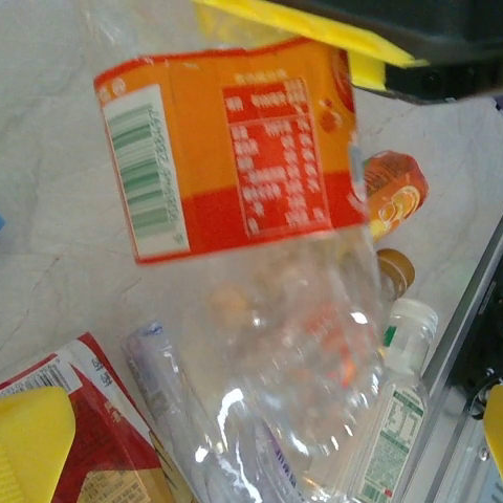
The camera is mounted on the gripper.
Prompt: Does aligning the hand with the orange bottle involve moving right? Return a boolean.
Response: true

Prompt: Is the orange bottle still farther away than 48 cm along the line the tool tip is pointing? Return a boolean.
Response: false

